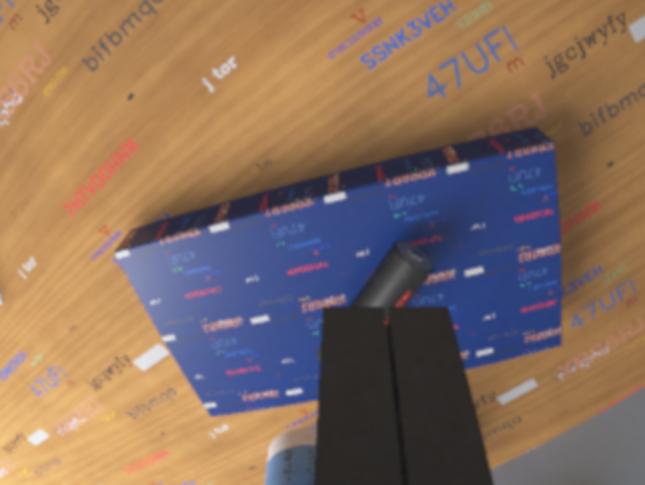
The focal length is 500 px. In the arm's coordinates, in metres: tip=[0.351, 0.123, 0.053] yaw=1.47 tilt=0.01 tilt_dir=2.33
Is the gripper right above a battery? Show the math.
Battery: pixel (395, 279)
Spot straight below the gripper: (361, 149)
Error right in the image ≈ 0.014 m
Error up in the image ≈ -0.041 m
Image right, in the arm's axes = (cos(yaw), sin(yaw)) = (cos(1.47), sin(1.47)) = (0.101, 0.995)
Image up, in the arm's axes = (-sin(yaw), cos(yaw)) = (-0.995, 0.101)
Move = error right × image right + error up × image up = 0.014 × (0.101, 0.995) + (-0.041) × (-0.995, 0.101) = (0.042, 0.010) m
New position = tip + move = (0.351, 0.123) + (0.042, 0.010) = (0.393, 0.133) m
Length of the move = √(0.042² + 0.010²) = 0.043 m
Lined up (within 0.02 m)? 0.043 ≥ 0.02, so no
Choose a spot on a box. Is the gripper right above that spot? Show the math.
Box: pixel (325, 243)
Spot straight below the gripper: (361, 149)
Error right in the image ≈ -0.016 m
Error up in the image ≈ -0.035 m
Image right, in the arm's axes = (cos(yaw), sin(yaw)) = (cos(1.47), sin(1.47)) = (0.101, 0.995)
Image up, in the arm's axes = (-sin(yaw), cos(yaw)) = (-0.995, 0.101)
Move = error right × image right + error up × image up = -0.016 × (0.101, 0.995) + (-0.035) × (-0.995, 0.101) = (0.033, -0.019) m
New position = tip + move = (0.351, 0.123) + (0.033, -0.019) = (0.384, 0.104) m
Length of the move = √(0.033² + (-0.019)²) = 0.038 m
Lined up (within 0.02 m)? 0.038 ≥ 0.02, so no
